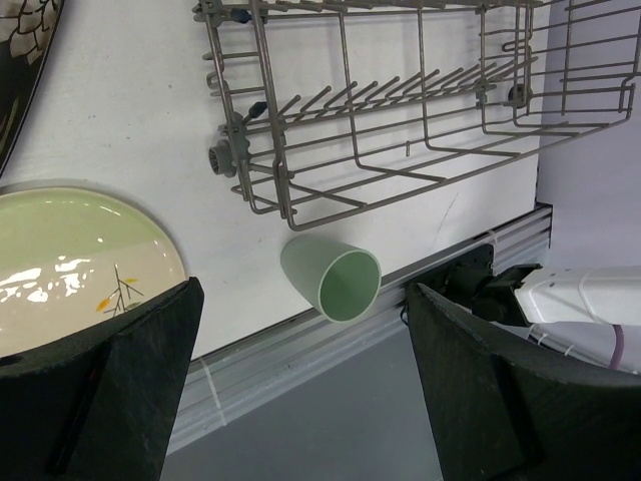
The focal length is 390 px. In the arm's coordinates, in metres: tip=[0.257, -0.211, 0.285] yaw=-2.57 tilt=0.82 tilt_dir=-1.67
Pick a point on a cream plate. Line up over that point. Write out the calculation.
Cream plate: pixel (70, 251)
Where the gripper would land: (155, 196)
Error right in the picture ≈ -0.075 m
Error up in the picture ≈ -0.041 m
Picture right, in the arm's axes = (cos(yaw), sin(yaw)) = (cos(-2.57), sin(-2.57)) = (-0.841, -0.541)
Picture up, in the arm's axes = (-sin(yaw), cos(yaw)) = (0.541, -0.841)
Move = error right × picture right + error up × picture up = -0.075 × (-0.841, -0.541) + (-0.041) × (0.541, -0.841) = (0.041, 0.075) m
Goal = tip + move = (0.257, -0.211) + (0.041, 0.075) = (0.298, -0.136) m
Distance to move = √(0.041² + 0.075²) = 0.085 m
Lined up before the move (within 0.02 m)? 0.085 ≥ 0.02, so no
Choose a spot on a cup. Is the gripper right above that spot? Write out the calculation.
Cup: pixel (336, 281)
Where the gripper would land: (155, 196)
Error right in the picture ≈ 0.178 m
Error up in the picture ≈ -0.104 m
Picture right, in the arm's axes = (cos(yaw), sin(yaw)) = (cos(-2.57), sin(-2.57)) = (-0.841, -0.541)
Picture up, in the arm's axes = (-sin(yaw), cos(yaw)) = (0.541, -0.841)
Move = error right × picture right + error up × picture up = 0.178 × (-0.841, -0.541) + (-0.104) × (0.541, -0.841) = (-0.206, -0.009) m
Goal = tip + move = (0.257, -0.211) + (-0.206, -0.009) = (0.051, -0.220) m
Distance to move = √((-0.206)² + (-0.009)²) = 0.206 m
Lined up (within 0.02 m)? 0.206 ≥ 0.02, so no
